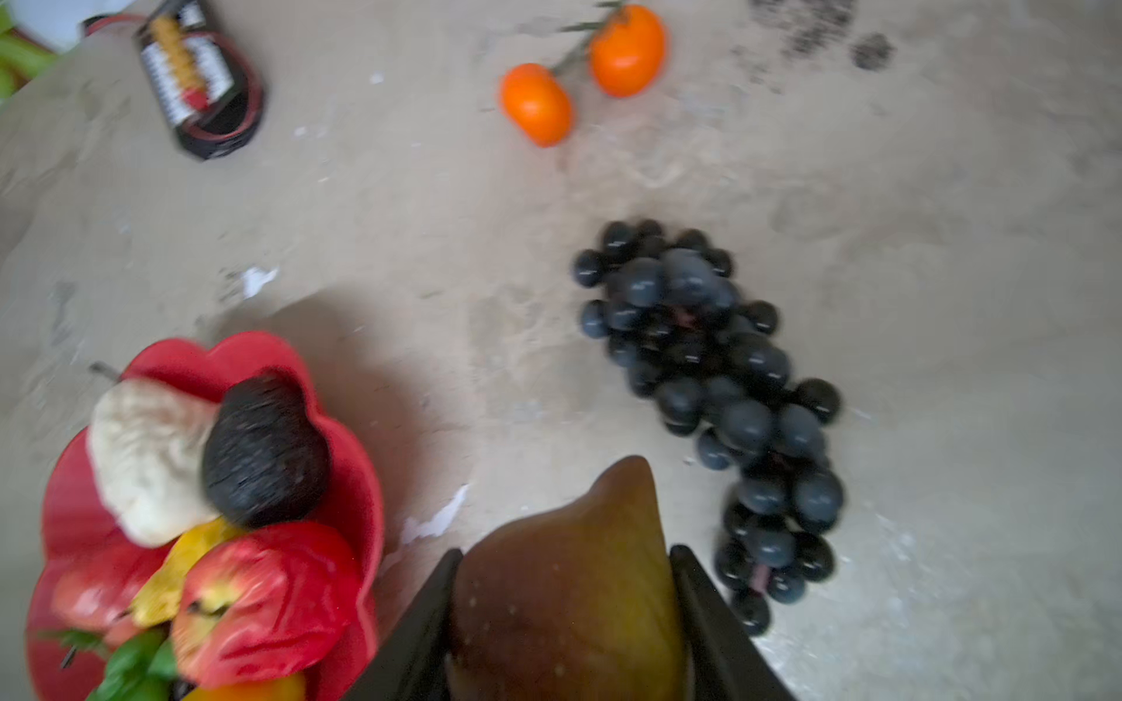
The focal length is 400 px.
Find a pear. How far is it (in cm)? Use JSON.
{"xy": [567, 619], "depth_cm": 6.5}
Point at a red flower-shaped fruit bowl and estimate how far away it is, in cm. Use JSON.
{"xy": [196, 371], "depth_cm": 24.3}
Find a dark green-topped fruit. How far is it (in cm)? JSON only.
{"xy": [266, 458], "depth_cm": 20.6}
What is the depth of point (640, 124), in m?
0.23
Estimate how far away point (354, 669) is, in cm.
18.8
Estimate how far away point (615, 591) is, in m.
0.07
